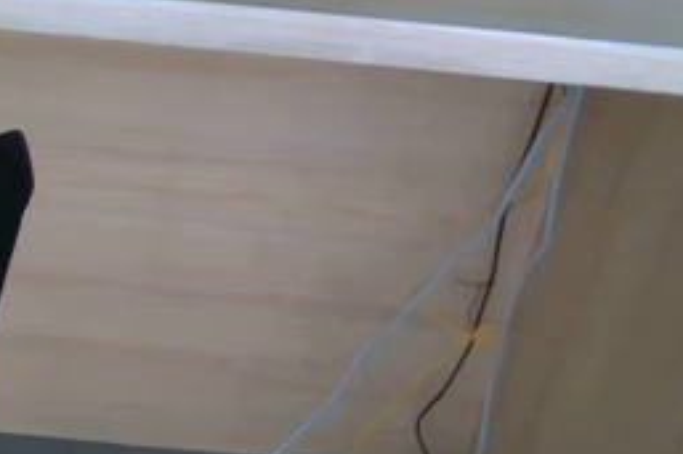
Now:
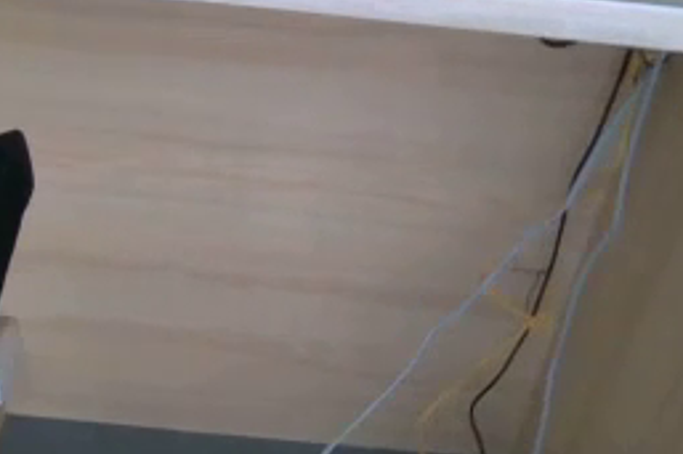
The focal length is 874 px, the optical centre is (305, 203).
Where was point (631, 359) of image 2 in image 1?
[561, 377]
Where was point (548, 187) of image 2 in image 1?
[484, 198]
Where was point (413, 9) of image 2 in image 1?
[198, 32]
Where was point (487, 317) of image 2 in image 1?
[429, 330]
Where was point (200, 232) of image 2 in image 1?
[132, 244]
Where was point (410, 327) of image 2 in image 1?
[352, 340]
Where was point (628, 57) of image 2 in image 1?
hidden
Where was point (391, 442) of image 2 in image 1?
out of view
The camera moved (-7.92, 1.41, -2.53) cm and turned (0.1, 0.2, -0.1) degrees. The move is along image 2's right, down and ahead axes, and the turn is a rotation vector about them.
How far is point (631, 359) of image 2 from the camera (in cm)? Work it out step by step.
In image 1: (561, 377)
Lens distortion: small
With the camera's turn undone = (561, 377) rotated by (-0.1, -0.2, 0.1) degrees = (557, 379)
Shift in x = 557 - 631 = -74 px
Pixels from centre = 557 - 305 = 252 px
Depth = (focal length * move right - pixels from centre * move ahead) / shift = (874 * (-7.92) - 252 * (-2.53)) / (-74) = (-6922.08 - (-637.56)) / (-74) = -6284.52 / (-74) = 84.9 cm
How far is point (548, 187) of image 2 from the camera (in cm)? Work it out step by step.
In image 1: (484, 198)
Lens distortion: small
With the camera's turn undone = (484, 198) rotated by (-0.1, -0.2, 0.1) degrees = (481, 200)
Shift in x = 481 - 548 = -67 px
Pixels from centre = 481 - 305 = 176 px
Depth = (focal length * move right - pixels from centre * move ahead) / shift = (874 * (-7.92) - 176 * (-2.53)) / (-67) = (-6922.08 - (-445.28)) / (-67) = -6476.8 / (-67) = 96.7 cm
